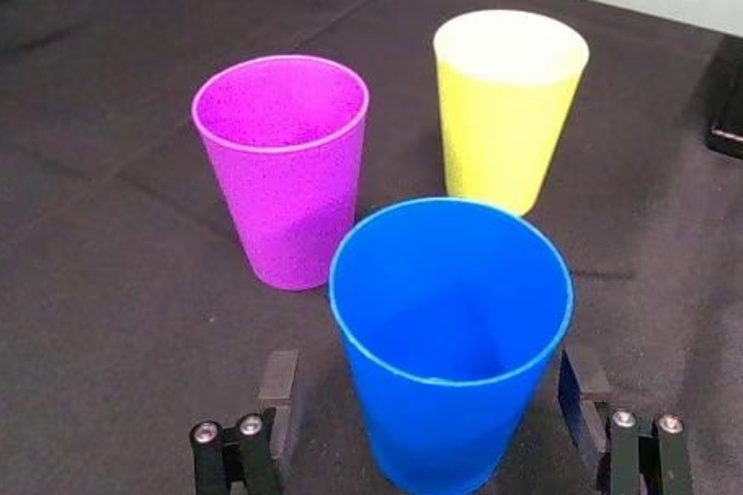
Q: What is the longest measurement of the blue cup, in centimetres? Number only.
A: 8.5
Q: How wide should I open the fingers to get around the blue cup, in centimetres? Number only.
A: 6.0
